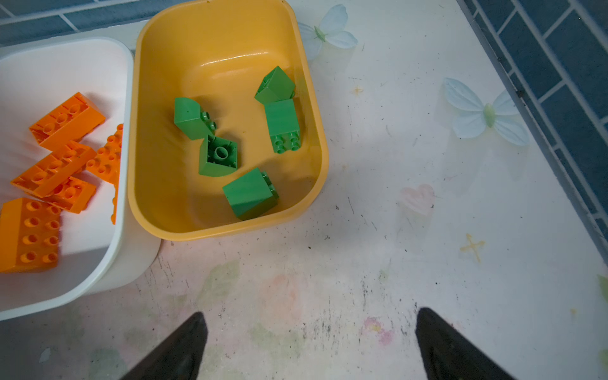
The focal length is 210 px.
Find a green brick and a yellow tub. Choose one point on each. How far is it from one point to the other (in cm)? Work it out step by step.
Green brick: pixel (252, 195), depth ~ 20.0 cm
Yellow tub: pixel (210, 46), depth ~ 26.8 cm
Difference across the image ~ 19.0 cm
Depth difference = 26.8 - 20.0 = 6.8 cm
Total distance = sqrt(difference across the image**2 + depth difference**2) = sqrt(19.0**2 + 6.8**2) = 20.2 cm
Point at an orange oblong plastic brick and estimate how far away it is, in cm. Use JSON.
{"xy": [77, 116], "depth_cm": 24.1}
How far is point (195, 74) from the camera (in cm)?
27.8
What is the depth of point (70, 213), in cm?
23.3
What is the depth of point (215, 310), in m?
0.206
